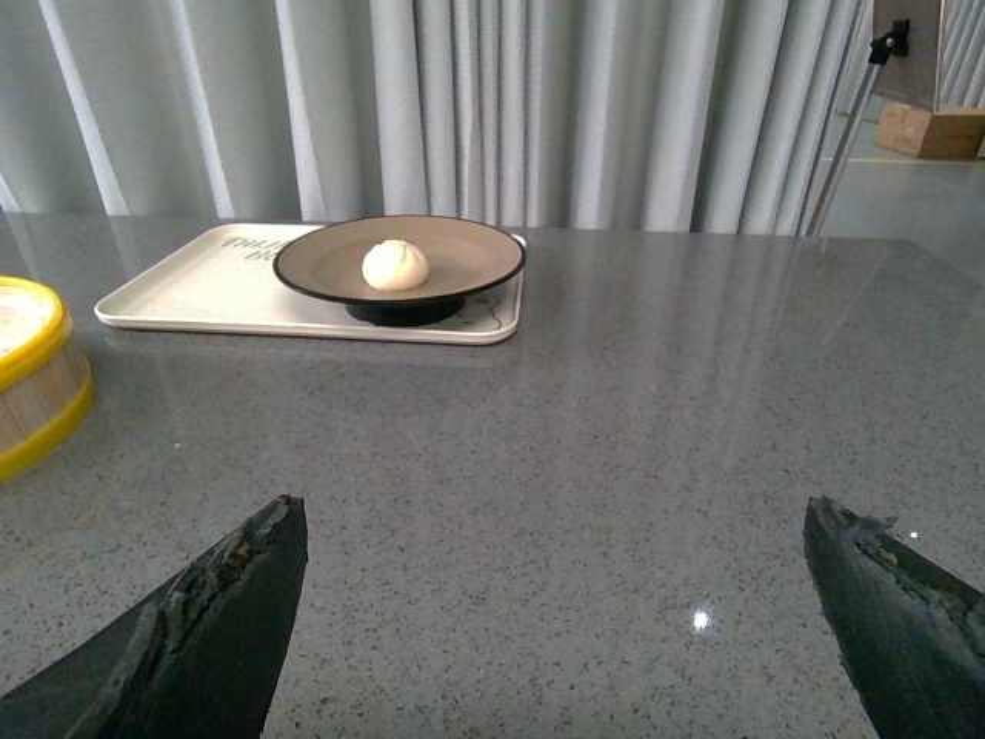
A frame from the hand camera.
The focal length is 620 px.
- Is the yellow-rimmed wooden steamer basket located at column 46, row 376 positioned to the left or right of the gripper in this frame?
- Should be left.
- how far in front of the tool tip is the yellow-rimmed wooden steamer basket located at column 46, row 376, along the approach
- Approximately 24.7 centimetres.
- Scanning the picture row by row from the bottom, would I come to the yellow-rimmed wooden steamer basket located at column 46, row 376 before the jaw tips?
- No.
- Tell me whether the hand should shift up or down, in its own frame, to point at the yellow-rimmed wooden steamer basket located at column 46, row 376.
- You'd move down.
